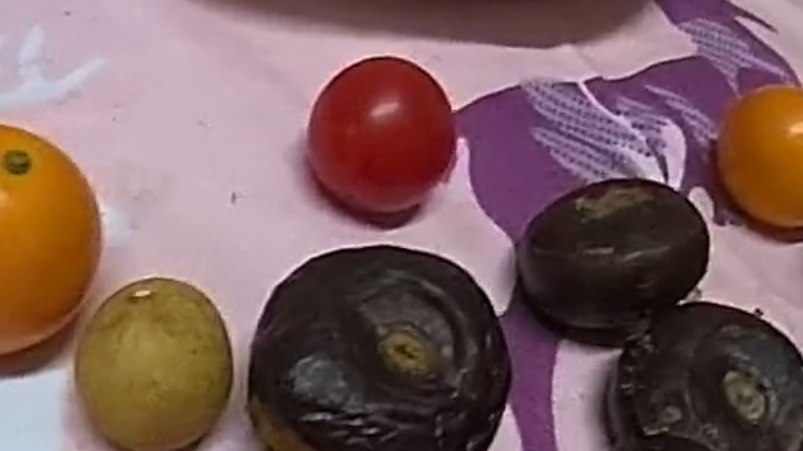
**Question:** the red tomato @ <384, 127>, width
**Answer:** About 3.1 cm

**Question:** From where this photo was taken, how far away is the red tomato @ <384, 127>?
**Answer:** About 17.3 cm

